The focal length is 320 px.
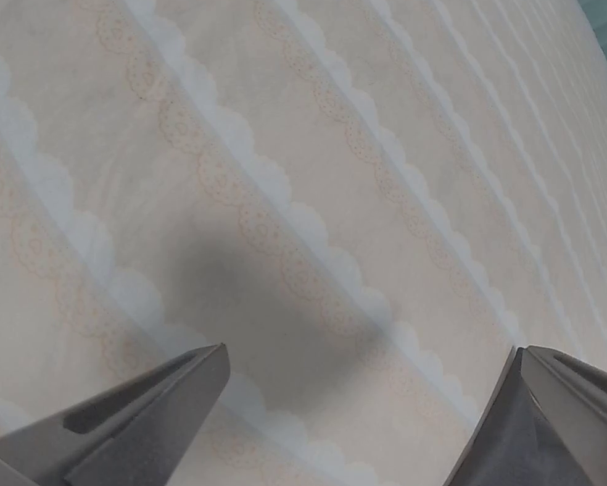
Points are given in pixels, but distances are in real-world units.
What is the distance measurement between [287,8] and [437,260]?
0.594 feet

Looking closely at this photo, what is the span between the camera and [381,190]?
17.9cm

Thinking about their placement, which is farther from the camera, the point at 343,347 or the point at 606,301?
the point at 606,301

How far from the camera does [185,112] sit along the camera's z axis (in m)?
0.14

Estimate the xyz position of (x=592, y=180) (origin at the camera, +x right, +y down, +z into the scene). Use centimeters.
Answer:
(44.0, -8.5, 36.0)

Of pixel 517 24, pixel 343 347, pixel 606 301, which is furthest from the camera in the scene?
pixel 606 301

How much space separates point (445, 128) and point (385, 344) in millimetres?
156

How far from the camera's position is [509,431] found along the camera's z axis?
198 mm

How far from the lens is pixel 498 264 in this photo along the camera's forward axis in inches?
8.73

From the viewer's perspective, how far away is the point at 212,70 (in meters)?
0.14

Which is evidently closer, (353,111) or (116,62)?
(116,62)

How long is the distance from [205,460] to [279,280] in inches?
3.36

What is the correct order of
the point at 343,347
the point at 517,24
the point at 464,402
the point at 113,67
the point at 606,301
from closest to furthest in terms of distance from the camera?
the point at 113,67 < the point at 343,347 < the point at 464,402 < the point at 517,24 < the point at 606,301

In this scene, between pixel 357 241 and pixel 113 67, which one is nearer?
pixel 113 67

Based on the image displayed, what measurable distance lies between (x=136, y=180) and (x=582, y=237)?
1.521 ft

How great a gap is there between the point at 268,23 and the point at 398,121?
99mm

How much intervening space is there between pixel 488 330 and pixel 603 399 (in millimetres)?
180

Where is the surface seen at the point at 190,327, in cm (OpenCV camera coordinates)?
(-4.6, 3.5, 13.1)

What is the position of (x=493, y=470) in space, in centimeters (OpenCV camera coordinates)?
(12.9, 17.4, 18.5)

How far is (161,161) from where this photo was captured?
0.13 metres

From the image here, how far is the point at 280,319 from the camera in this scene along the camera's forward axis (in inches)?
5.81

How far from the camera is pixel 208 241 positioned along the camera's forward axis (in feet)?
0.45

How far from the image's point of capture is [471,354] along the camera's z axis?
0.20 metres
